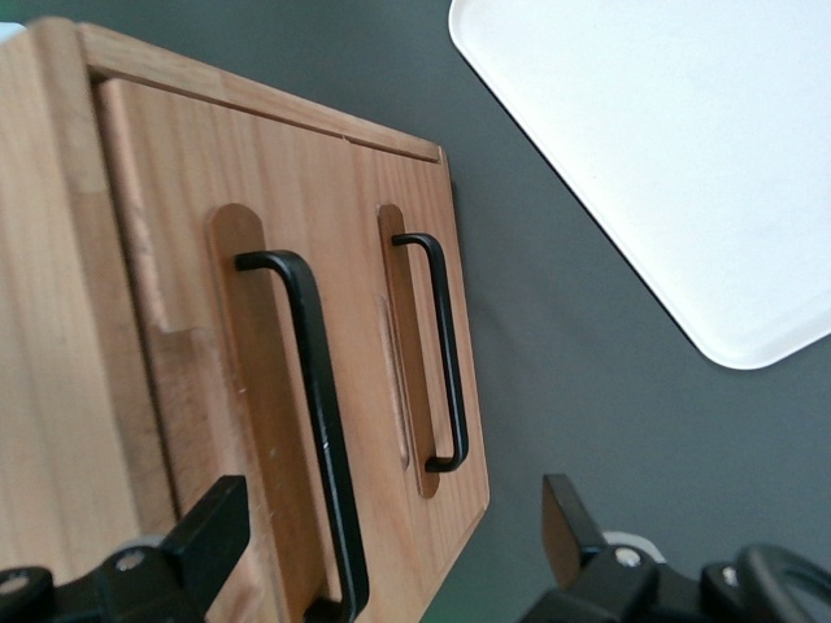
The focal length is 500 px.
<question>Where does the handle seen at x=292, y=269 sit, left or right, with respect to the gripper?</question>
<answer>left</answer>
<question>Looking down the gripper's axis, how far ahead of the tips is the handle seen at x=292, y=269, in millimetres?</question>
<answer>approx. 53 mm</answer>
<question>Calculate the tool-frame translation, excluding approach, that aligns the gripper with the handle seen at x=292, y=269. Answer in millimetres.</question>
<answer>42 mm left, 64 mm up</answer>
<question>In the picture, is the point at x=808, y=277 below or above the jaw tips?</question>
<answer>above</answer>
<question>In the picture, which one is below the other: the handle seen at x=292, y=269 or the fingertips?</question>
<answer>the fingertips</answer>
